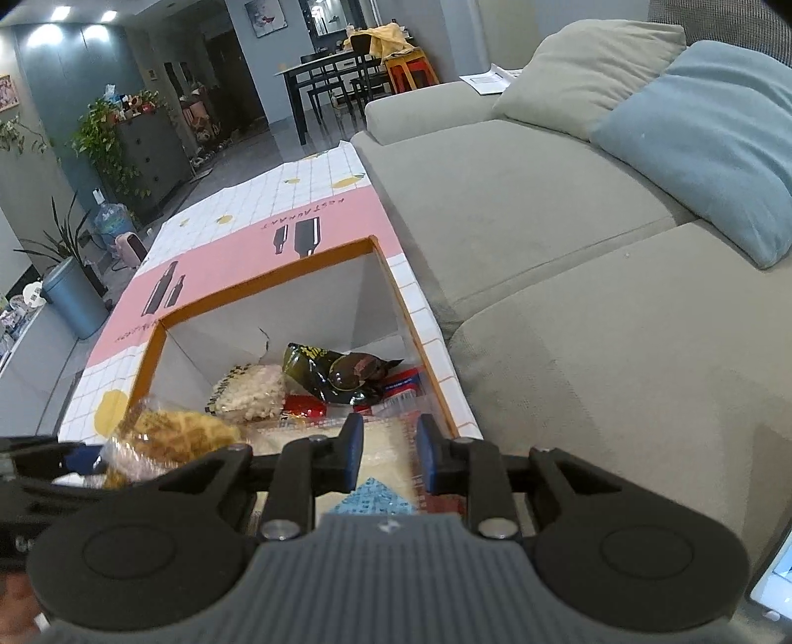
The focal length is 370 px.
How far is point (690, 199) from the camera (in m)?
0.374
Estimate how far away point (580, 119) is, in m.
0.589
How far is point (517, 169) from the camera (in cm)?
58.5
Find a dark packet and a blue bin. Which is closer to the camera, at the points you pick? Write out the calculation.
Dark packet: at (339, 379), depth ≈ 30.5 cm
Blue bin: at (80, 307), depth ≈ 139.8 cm
Compare the depths: 30.5 < 139.8
Closer to the camera: dark packet
